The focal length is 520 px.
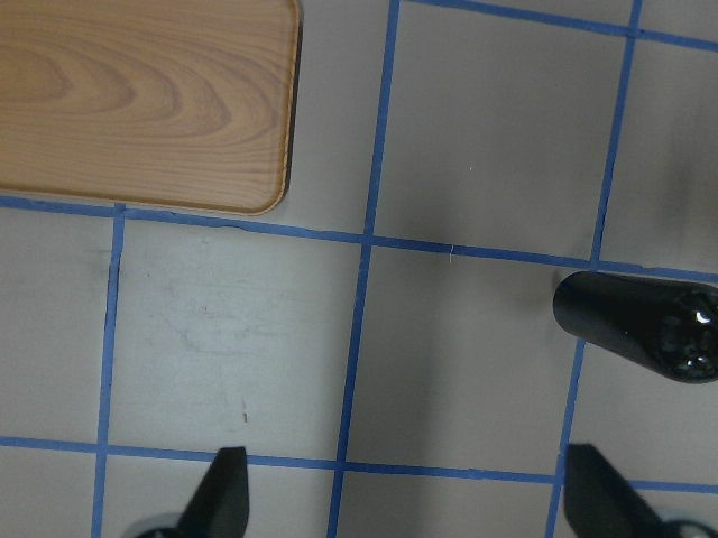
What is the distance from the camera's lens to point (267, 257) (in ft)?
1.695

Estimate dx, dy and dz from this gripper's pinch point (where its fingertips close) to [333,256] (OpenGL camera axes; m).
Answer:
(-0.042, 0.071, -0.362)

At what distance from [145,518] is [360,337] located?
0.289 metres

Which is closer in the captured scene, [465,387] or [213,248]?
[213,248]

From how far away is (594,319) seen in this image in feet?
1.425

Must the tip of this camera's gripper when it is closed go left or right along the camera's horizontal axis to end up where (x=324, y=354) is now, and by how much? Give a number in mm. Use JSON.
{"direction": "left", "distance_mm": 52}

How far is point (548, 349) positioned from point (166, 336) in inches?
15.51

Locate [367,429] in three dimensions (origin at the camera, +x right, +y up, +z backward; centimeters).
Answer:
(0.4, -17.0, -54.4)

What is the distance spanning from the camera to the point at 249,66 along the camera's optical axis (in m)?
0.495

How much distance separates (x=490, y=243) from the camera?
53.5cm

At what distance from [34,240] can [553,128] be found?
0.523m

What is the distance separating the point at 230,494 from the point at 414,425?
1.448 ft

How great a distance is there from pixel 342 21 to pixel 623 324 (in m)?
0.371

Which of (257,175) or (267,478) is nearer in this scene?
(257,175)

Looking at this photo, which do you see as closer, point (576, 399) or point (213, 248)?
point (213, 248)

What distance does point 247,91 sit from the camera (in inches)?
19.58

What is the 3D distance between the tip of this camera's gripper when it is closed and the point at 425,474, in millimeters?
430

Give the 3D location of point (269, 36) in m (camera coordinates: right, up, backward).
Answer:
(-0.090, 0.221, -0.494)

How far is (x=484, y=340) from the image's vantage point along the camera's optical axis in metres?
0.545

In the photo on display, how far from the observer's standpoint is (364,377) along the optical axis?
53.8cm

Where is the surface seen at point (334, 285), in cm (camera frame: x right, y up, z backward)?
(-2.9, -1.7, -52.5)

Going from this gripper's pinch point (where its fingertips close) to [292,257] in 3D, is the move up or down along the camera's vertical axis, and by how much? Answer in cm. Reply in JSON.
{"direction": "up", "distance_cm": 6.9}

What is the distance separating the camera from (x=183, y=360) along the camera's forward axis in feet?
1.705

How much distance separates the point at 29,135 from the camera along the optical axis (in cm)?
48.3

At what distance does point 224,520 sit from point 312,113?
0.438 meters
